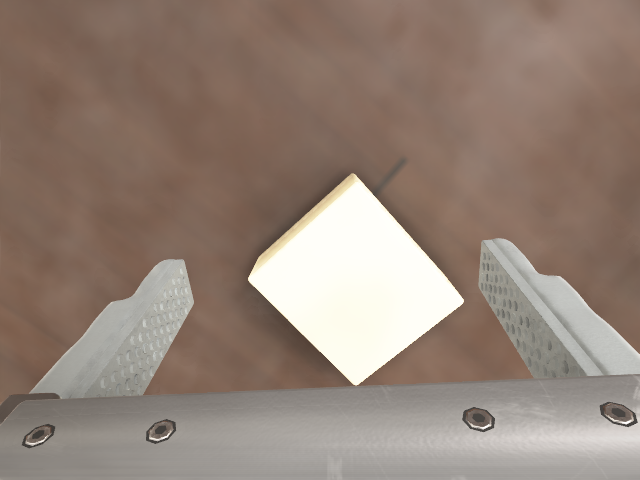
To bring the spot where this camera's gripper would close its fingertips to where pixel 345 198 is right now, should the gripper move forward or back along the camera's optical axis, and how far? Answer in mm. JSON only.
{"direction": "forward", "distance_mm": 55}

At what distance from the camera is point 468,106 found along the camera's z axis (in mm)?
244

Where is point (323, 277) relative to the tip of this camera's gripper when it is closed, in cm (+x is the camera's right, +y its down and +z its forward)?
(-0.2, 0.8, 6.7)

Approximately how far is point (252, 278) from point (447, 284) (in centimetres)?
10.5

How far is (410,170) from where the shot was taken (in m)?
0.254

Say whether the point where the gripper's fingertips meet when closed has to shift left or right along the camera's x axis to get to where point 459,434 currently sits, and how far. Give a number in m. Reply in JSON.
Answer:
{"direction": "right", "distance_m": 0.016}

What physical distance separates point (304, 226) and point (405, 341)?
0.086 m

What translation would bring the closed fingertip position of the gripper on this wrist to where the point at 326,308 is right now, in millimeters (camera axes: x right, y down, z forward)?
(-1, 25, 72)

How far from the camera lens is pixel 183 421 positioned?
0.071 meters

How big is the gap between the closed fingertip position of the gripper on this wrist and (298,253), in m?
0.066

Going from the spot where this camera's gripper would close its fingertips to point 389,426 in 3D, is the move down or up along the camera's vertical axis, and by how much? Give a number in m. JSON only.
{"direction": "down", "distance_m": 0.016}

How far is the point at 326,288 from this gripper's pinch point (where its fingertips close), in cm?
7.0

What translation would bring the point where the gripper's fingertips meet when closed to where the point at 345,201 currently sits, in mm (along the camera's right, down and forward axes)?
(9, -32, 56)

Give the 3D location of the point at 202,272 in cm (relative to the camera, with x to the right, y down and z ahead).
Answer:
(-7.5, 2.1, 27.3)

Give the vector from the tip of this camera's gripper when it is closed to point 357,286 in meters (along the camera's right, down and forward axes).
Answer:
(0.016, 0.013, 0.068)

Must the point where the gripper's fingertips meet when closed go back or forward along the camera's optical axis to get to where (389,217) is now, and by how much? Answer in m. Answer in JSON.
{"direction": "forward", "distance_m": 0.059}

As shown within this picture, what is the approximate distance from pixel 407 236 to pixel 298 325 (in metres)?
0.077

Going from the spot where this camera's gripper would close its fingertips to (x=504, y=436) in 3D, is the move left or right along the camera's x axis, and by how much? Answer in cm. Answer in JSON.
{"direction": "right", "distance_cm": 2.3}

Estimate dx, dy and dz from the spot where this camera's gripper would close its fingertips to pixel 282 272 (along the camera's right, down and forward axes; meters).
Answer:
(-0.025, 0.005, 0.067)

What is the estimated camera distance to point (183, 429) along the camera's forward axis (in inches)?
2.73
